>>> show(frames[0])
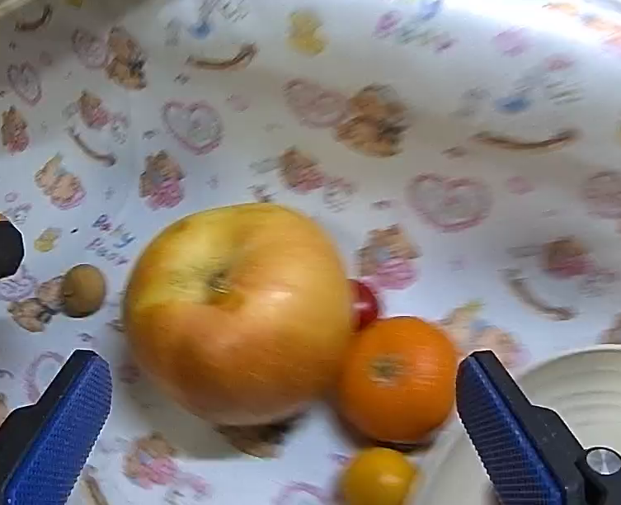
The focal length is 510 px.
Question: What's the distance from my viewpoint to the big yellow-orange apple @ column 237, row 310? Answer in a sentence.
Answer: From the viewpoint of this photo, the big yellow-orange apple @ column 237, row 310 is 15.4 centimeters away.

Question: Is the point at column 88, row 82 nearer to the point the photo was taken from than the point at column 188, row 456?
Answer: nope

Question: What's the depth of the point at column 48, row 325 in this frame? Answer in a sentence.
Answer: In camera coordinates, the point at column 48, row 325 has a depth of 23.1 centimeters.

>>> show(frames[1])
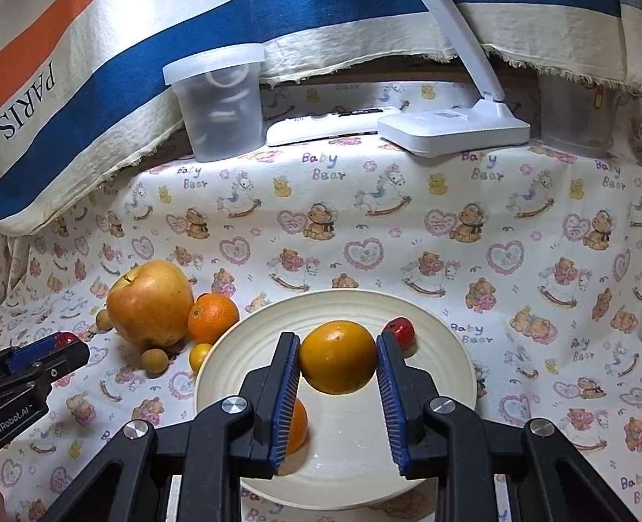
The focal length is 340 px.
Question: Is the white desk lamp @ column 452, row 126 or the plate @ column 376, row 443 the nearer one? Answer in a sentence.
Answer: Of the white desk lamp @ column 452, row 126 and the plate @ column 376, row 443, nearest the camera position is the plate.

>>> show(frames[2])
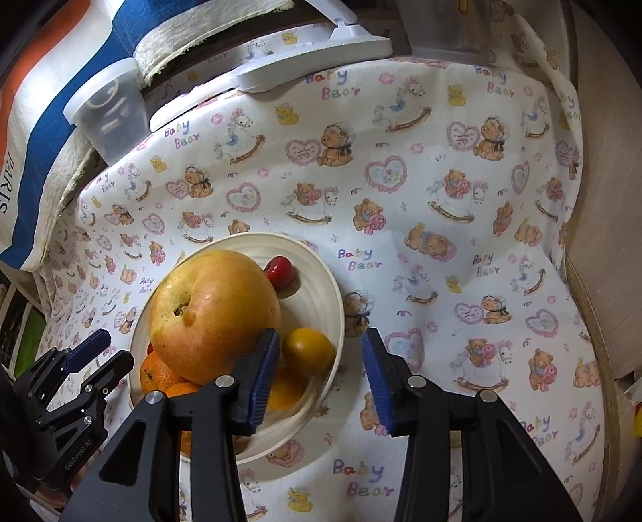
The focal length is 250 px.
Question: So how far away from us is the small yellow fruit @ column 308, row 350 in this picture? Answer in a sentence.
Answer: The image puts the small yellow fruit @ column 308, row 350 at a depth of 12.7 centimeters.

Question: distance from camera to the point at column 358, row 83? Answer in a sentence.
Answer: From the viewpoint of this photo, the point at column 358, row 83 is 13.6 centimeters away.

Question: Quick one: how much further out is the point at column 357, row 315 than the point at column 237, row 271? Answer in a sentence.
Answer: Relative to the point at column 237, row 271, the point at column 357, row 315 is further back by 5.2 centimeters.

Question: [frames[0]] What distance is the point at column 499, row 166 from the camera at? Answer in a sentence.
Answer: The point at column 499, row 166 sits 19.5 centimeters from the camera.

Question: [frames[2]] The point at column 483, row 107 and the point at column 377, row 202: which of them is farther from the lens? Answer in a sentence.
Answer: Of the point at column 483, row 107 and the point at column 377, row 202, the one farther from the camera is the point at column 377, row 202.

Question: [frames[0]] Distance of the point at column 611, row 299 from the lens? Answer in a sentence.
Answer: The camera's distance to the point at column 611, row 299 comes out to 21.3 centimeters.

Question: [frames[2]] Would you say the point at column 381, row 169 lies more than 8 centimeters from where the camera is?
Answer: yep

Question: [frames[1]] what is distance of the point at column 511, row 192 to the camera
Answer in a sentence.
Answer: The distance from the camera to the point at column 511, row 192 is 24.2 centimeters.

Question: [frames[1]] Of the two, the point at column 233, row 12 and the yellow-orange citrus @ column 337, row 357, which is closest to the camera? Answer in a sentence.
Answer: Measured from the camera, the closer of the point at column 233, row 12 and the yellow-orange citrus @ column 337, row 357 is the yellow-orange citrus @ column 337, row 357.

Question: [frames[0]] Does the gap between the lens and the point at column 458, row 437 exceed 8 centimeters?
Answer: yep

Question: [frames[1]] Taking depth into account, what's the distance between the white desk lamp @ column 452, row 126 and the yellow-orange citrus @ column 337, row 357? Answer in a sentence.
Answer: The real-world distance between the white desk lamp @ column 452, row 126 and the yellow-orange citrus @ column 337, row 357 is approximately 21.2 centimeters.

